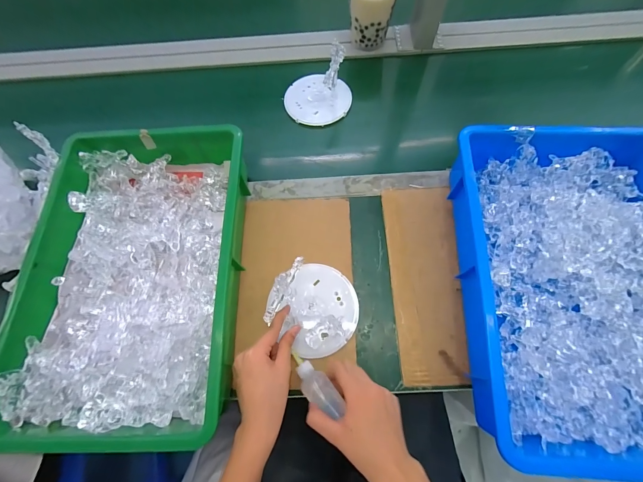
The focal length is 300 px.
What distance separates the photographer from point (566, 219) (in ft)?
1.28

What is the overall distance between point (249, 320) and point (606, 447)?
1.432 feet

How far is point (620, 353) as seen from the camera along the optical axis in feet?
1.13

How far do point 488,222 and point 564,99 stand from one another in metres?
0.72

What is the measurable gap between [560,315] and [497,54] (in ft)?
2.62

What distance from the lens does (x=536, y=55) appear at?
81.5 cm

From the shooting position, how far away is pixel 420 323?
0.42m

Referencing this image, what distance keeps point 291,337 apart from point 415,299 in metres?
0.19

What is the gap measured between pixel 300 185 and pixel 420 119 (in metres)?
0.69

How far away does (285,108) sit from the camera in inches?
22.75

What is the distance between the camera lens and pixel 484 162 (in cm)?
47.1

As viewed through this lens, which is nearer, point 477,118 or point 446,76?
point 446,76

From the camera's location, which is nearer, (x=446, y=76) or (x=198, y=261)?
(x=198, y=261)

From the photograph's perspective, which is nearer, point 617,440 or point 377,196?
point 617,440

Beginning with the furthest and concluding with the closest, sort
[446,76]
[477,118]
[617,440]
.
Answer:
1. [477,118]
2. [446,76]
3. [617,440]

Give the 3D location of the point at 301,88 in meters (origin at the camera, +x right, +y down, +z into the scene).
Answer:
(-0.039, -0.305, 0.592)

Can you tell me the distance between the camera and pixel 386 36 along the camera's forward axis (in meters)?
0.64

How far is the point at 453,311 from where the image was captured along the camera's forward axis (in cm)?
42.0

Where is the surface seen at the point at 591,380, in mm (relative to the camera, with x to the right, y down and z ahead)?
(308, 159, 337)

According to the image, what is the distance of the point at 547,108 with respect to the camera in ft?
2.92

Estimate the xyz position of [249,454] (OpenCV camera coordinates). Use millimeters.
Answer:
(-73, 216, 298)

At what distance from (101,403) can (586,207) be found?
0.64m

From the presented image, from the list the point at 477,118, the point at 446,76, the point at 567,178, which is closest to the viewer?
the point at 567,178
